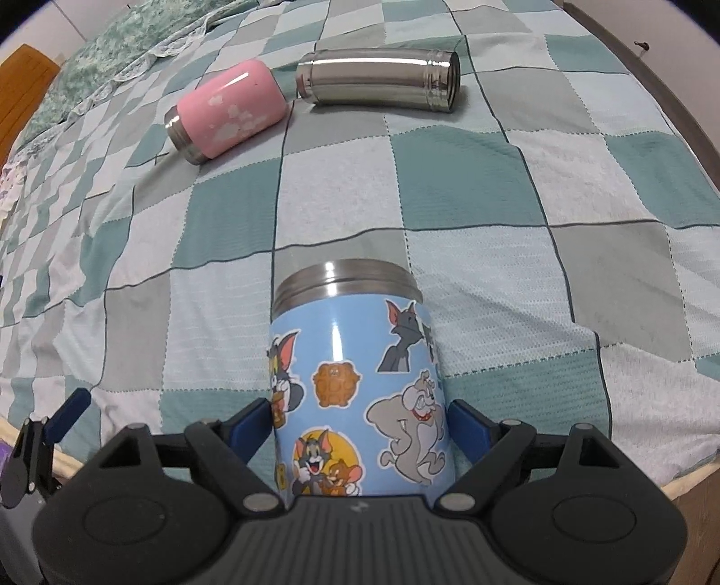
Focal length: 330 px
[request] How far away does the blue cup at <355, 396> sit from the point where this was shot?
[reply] It's roughly 11.3 centimeters from the lens.
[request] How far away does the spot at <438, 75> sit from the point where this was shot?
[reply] It's roughly 21.8 centimeters from the lens.
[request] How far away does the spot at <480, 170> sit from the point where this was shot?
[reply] It's roughly 22.4 centimeters from the lens.
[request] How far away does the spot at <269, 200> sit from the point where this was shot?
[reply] It's roughly 26.4 centimeters from the lens.
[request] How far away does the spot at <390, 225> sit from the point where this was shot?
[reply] It's roughly 22.7 centimeters from the lens.
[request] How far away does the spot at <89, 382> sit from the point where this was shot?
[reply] It's roughly 25.4 centimeters from the lens.
